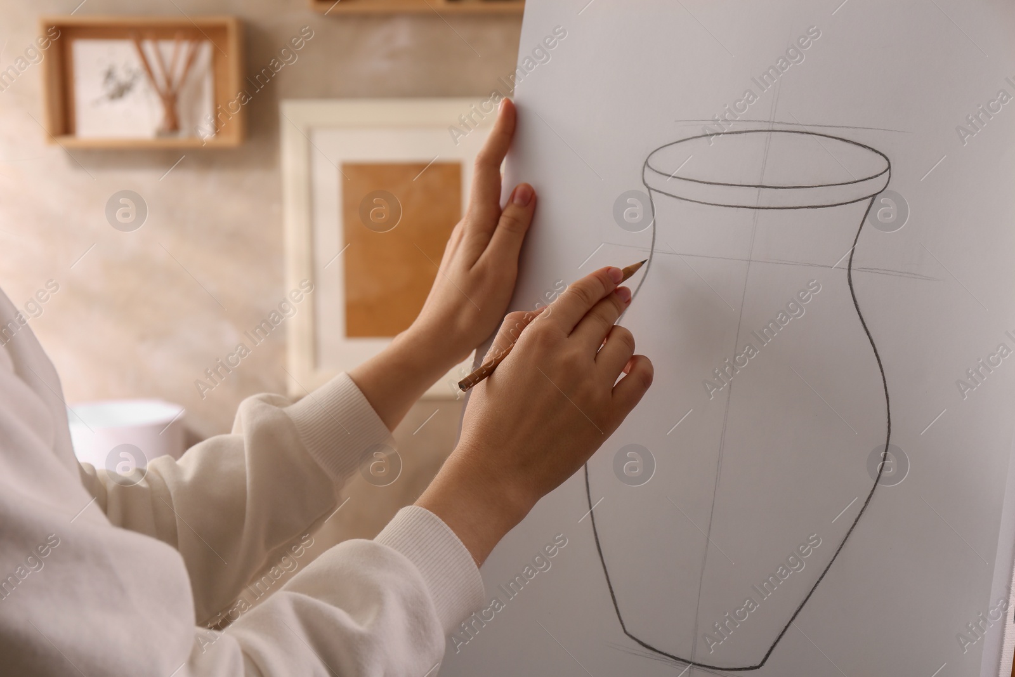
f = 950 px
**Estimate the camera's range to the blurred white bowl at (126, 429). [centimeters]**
~119.4 centimeters

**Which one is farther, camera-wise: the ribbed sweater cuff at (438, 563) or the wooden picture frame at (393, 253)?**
the wooden picture frame

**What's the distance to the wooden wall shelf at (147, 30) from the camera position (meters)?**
~1.255 meters

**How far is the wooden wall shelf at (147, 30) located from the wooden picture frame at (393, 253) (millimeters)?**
~433 millimeters

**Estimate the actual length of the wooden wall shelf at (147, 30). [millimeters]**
~261 millimeters

